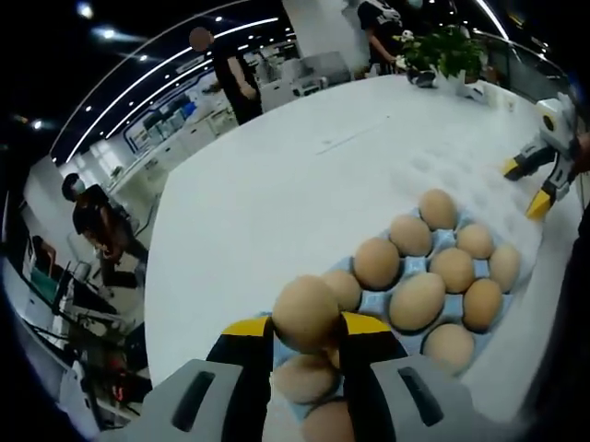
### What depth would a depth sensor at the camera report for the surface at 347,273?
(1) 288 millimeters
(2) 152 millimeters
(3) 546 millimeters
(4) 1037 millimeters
(2) 152 millimeters

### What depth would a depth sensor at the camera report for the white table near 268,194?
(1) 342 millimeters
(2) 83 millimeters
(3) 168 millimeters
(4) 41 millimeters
(1) 342 millimeters

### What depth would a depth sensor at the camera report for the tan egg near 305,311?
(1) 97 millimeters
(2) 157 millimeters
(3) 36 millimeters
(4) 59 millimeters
(1) 97 millimeters

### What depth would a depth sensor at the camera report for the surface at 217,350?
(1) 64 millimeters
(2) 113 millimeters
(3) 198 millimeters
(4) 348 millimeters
(1) 64 millimeters

